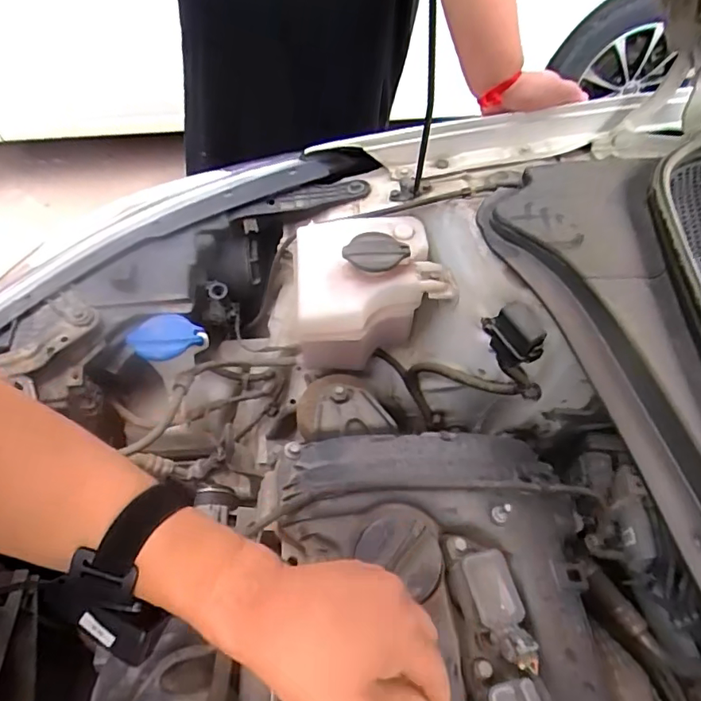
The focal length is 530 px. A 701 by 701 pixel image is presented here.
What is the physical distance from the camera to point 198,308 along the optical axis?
2.312 ft

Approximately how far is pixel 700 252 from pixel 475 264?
21.3cm

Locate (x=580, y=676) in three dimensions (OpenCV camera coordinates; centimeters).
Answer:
(17.0, 24.1, 39.3)

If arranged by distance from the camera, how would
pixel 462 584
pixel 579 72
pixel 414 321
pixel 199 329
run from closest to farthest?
1. pixel 462 584
2. pixel 199 329
3. pixel 414 321
4. pixel 579 72

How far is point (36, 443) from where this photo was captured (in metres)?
0.293

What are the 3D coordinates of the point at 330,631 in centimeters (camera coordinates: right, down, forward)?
(-1.1, 15.1, 28.7)

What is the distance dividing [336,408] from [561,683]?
0.323 m

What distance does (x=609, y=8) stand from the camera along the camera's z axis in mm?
1436

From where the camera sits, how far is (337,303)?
56.2cm

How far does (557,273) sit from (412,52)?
0.729 m

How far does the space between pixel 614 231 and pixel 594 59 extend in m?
1.403

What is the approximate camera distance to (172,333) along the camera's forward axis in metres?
0.582

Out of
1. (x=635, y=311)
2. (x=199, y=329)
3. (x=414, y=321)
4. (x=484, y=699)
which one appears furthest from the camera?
(x=414, y=321)

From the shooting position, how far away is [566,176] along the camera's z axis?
1.896 feet

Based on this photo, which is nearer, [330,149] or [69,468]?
[69,468]

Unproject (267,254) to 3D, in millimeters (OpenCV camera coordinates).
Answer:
(-112, -129, 716)

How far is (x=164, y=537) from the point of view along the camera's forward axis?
0.288 m

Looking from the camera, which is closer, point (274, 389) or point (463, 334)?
point (463, 334)

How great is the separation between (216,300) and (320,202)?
183mm

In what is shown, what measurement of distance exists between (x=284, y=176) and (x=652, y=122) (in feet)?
1.482

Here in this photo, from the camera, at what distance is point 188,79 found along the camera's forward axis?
1084mm

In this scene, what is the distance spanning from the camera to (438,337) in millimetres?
642

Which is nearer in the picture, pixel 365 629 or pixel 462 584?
pixel 365 629
